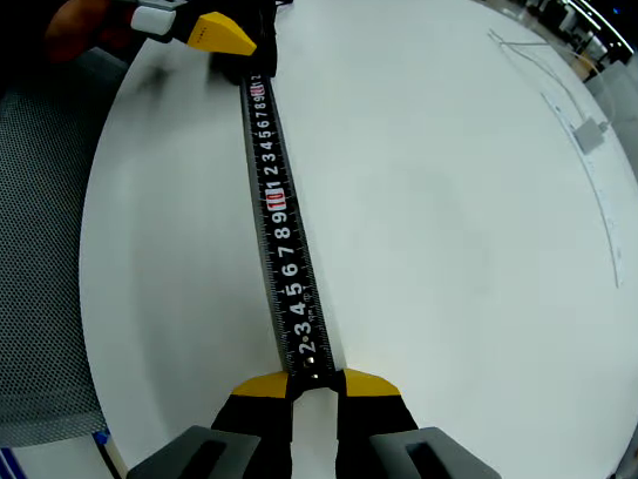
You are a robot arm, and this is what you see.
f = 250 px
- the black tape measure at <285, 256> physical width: 23 mm
